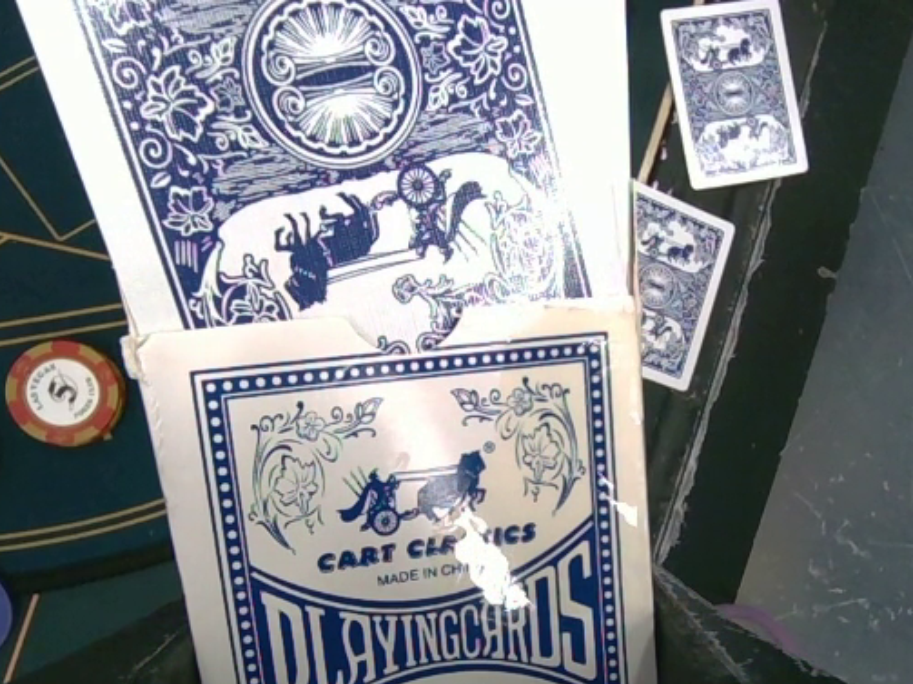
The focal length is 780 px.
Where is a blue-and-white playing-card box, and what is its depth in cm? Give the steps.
Position in the image: (354, 155)
Edges: (82, 175), (625, 175)
Apparent span = 625 − 82 = 543 px
True span ≈ 6.7 cm
Depth = focal length × true span / apparent span = 780 × 6.7 / 543 = 9.6 cm
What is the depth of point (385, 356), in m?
0.098
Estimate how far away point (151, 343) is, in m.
0.091
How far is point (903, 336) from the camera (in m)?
0.415
